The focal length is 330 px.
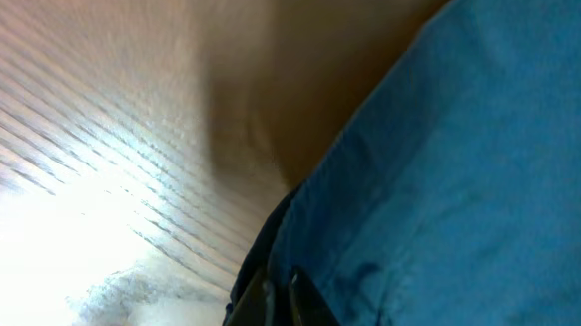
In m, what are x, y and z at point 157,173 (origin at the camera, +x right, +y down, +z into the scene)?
(-0.069, 0.006, 0.165)

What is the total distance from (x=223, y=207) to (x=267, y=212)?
0.025 meters

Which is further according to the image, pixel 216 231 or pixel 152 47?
pixel 216 231

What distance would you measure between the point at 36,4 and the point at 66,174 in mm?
77

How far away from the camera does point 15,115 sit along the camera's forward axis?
0.144 m

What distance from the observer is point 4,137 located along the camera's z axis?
144 millimetres

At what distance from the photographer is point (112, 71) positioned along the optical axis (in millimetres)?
151

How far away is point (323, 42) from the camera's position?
17.7 cm

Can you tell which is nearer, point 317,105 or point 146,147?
point 146,147

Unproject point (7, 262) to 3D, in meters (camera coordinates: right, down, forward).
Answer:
(-0.139, 0.049, 0.153)

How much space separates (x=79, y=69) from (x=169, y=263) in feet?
0.353

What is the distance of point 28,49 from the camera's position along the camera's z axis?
140 millimetres

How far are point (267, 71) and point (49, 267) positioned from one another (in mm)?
150

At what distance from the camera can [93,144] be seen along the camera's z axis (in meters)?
0.155

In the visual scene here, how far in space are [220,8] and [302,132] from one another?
0.249ft

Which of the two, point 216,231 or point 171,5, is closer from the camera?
point 171,5

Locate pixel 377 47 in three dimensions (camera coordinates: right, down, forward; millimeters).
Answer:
(49, -66, 186)

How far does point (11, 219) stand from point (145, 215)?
6.0 cm

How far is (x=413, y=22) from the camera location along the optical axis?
189 mm

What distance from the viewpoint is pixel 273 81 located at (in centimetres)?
17.3

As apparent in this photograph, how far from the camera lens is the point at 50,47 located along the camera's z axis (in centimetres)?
14.3
